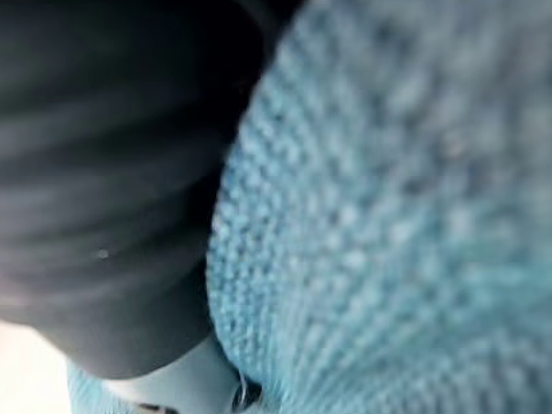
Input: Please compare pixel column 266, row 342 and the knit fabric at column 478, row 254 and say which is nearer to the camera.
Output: The knit fabric at column 478, row 254 is closer.
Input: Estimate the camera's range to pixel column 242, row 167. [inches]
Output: Roughly 3 inches from the viewpoint.
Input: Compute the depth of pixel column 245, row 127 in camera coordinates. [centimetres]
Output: About 7 centimetres from the camera.
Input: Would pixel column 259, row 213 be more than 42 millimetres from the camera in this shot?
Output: yes
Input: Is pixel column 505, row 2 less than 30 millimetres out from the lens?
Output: no
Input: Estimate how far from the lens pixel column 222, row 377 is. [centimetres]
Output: About 10 centimetres from the camera.
